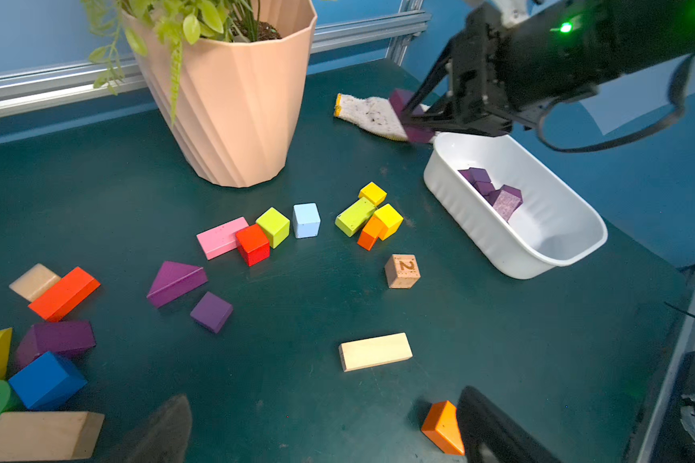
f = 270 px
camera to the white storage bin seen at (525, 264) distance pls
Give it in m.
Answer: 0.341
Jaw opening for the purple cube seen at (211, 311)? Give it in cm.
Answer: 3.4
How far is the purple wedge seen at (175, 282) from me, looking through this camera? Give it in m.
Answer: 0.272
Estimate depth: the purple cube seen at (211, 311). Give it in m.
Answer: 0.273
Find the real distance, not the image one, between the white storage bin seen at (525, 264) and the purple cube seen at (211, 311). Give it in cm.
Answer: 37.9
